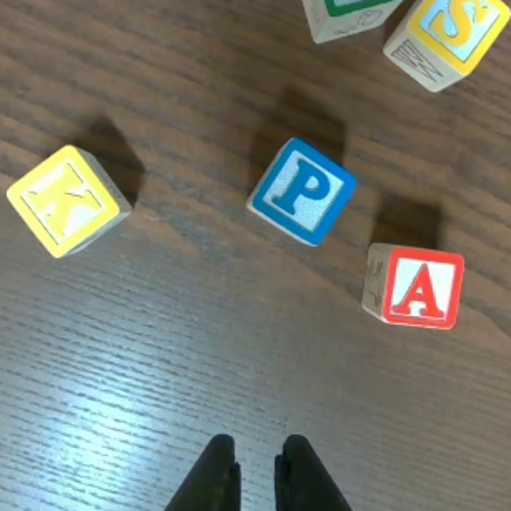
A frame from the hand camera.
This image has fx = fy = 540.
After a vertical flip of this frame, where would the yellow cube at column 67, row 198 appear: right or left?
left
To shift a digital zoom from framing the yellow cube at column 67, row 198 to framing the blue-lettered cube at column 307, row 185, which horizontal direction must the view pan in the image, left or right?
right
